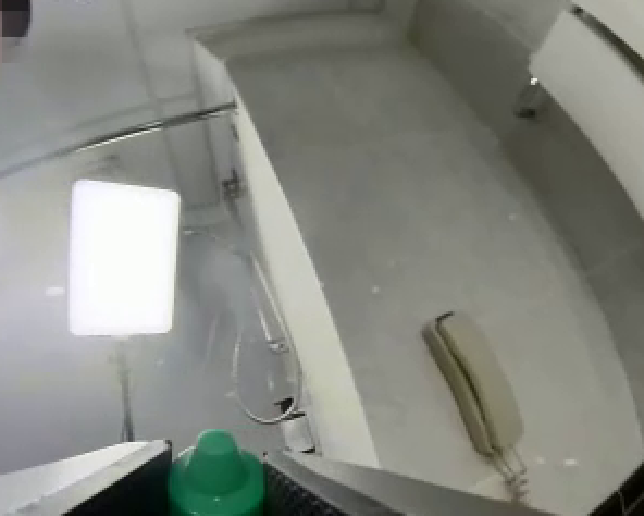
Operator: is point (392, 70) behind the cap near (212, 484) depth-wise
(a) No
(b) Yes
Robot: (b) Yes
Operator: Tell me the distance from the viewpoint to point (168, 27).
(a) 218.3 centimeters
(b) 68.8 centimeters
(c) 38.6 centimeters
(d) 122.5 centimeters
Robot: (b) 68.8 centimeters
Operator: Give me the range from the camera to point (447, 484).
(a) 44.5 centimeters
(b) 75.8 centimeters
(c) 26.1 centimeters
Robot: (a) 44.5 centimeters
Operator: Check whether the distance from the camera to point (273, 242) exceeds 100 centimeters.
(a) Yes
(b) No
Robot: (b) No
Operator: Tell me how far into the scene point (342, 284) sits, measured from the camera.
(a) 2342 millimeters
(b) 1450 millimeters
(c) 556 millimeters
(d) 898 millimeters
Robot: (c) 556 millimeters
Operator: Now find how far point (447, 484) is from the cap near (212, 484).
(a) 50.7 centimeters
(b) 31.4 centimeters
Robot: (a) 50.7 centimeters
